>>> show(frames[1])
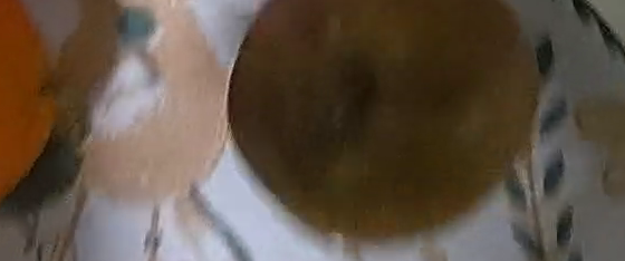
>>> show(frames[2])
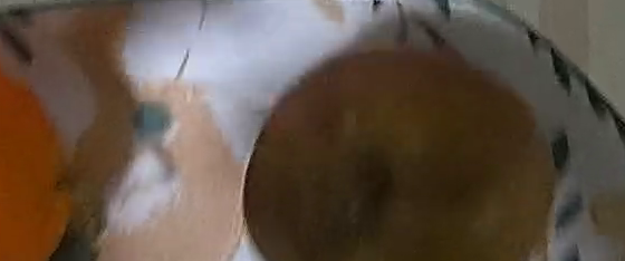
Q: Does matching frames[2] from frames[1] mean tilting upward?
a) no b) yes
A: b)
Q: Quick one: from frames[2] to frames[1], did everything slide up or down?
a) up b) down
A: a)
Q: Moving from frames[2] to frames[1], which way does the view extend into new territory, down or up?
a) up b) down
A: b)
